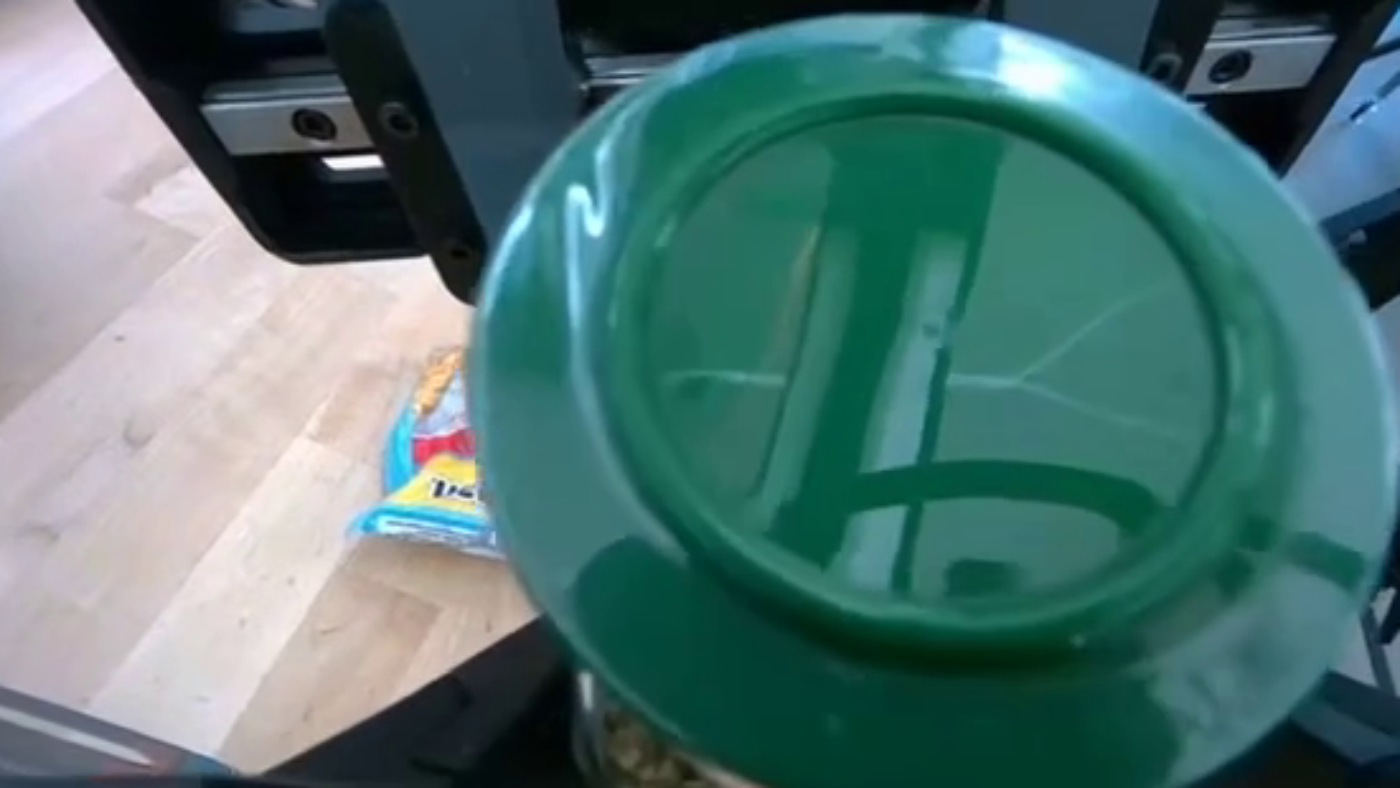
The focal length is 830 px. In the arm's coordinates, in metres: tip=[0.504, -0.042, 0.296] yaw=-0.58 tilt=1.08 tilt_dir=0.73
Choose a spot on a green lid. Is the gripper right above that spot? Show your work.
Green lid: pixel (938, 415)
Going straight down, the gripper lands at: (842, 591)
Gap right in the image ≈ -0.022 m, after correcting for the viewing angle (in raw pixels, the point is right of the landing spot)
Gap up in the image ≈ -0.017 m, after correcting for the viewing angle (in raw pixels, the point is above the landing spot)
Image right, in the arm's axes = (cos(yaw), sin(yaw)) = (cos(-0.58), sin(-0.58)) = (0.836, -0.548)
Image up, in the arm's axes = (-sin(yaw), cos(yaw)) = (0.548, 0.836)
Move = gap right × image right + gap up × image up = -0.022 × (0.836, -0.548) + (-0.017) × (0.548, 0.836) = (-0.028, -0.002) m
Target = tip + move = (0.504, -0.042) + (-0.028, -0.002) = (0.476, -0.044) m
Distance to move = √((-0.028)² + (-0.002)²) = 0.028 m
Lined up (within 0.02 m)? 0.028 ≥ 0.02, so no
